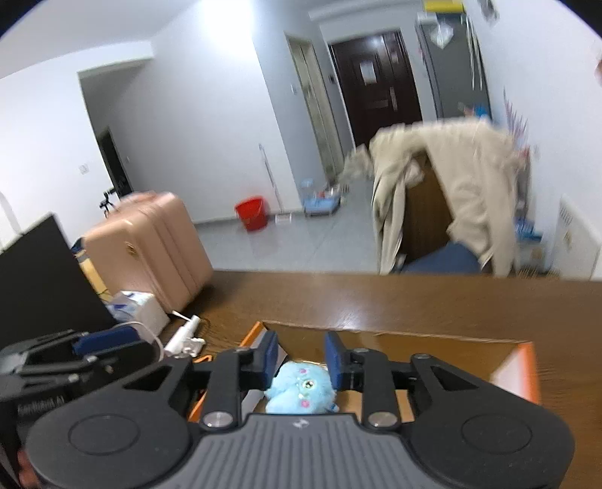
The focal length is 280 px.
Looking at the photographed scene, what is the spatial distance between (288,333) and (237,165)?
2.791 metres

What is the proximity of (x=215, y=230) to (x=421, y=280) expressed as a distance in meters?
3.236

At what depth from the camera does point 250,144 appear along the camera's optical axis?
257.6 centimetres

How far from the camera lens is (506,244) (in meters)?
0.730

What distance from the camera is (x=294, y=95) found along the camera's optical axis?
2617 mm

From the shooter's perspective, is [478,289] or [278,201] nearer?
[478,289]

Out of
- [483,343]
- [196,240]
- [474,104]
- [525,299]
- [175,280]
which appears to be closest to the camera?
[483,343]

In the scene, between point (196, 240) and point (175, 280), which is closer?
point (175, 280)

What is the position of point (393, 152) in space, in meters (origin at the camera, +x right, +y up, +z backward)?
(0.300, 0.392, -0.828)

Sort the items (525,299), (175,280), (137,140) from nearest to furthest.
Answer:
(525,299) → (175,280) → (137,140)

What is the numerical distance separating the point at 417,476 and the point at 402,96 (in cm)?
461.4

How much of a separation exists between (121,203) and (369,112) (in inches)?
170.08

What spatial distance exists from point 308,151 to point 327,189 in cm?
54.6

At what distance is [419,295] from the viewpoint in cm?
42.3

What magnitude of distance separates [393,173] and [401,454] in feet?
3.019

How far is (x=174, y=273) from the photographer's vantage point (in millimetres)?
513

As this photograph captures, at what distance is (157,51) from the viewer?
7.068ft

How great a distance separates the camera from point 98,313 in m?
0.434

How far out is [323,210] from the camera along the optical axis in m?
2.733

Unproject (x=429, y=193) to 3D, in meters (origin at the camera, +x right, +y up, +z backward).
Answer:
(0.424, 0.260, -0.838)

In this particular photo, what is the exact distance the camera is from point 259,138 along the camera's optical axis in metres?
2.504

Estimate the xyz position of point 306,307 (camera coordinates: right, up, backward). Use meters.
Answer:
(0.007, -0.061, -0.480)

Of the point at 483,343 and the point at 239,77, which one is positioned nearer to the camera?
the point at 483,343
